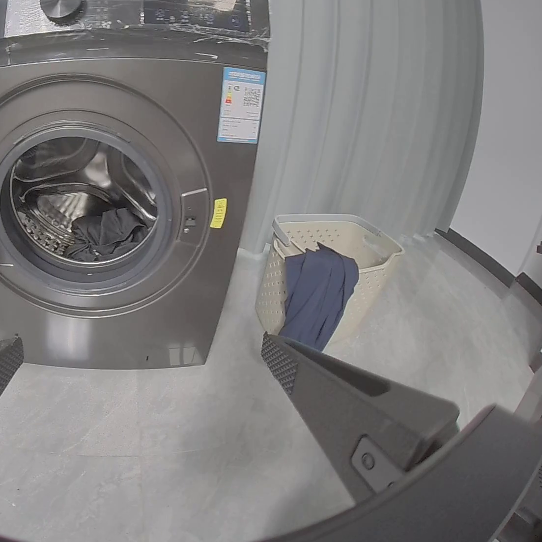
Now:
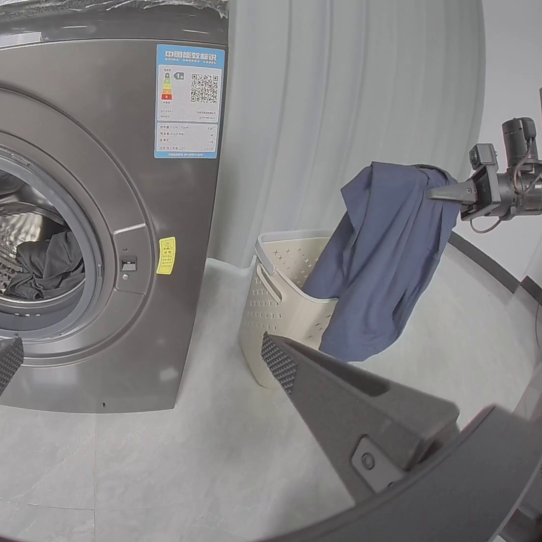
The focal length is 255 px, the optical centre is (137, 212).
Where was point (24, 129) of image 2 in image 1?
[128, 116]
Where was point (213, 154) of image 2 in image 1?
[255, 141]
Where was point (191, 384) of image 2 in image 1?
[217, 346]
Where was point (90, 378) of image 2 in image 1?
[142, 328]
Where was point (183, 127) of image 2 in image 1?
[237, 121]
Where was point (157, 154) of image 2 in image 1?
[219, 139]
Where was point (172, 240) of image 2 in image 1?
[224, 200]
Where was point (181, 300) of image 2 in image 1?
[226, 255]
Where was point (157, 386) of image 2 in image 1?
[195, 337]
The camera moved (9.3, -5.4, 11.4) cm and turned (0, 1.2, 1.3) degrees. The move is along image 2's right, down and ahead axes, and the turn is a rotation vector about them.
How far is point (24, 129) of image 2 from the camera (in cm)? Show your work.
Match in image 1: (128, 116)
Lens distortion: too large to triangulate
Depth ≈ 24.6 cm
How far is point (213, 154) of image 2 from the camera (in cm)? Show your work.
Match in image 1: (255, 141)
Lens distortion: too large to triangulate
Depth ≈ 25.7 cm
